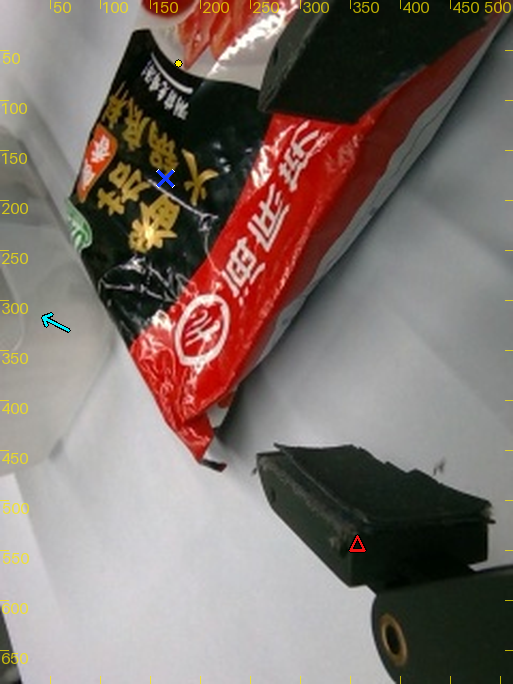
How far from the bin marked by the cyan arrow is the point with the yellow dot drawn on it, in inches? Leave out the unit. 4.8
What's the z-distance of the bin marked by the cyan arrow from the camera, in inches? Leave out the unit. 8.3
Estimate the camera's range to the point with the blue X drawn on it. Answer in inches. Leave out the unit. 7.0
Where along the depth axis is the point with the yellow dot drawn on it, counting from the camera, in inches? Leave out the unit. 6.2
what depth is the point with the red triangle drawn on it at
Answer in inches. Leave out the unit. 2.5
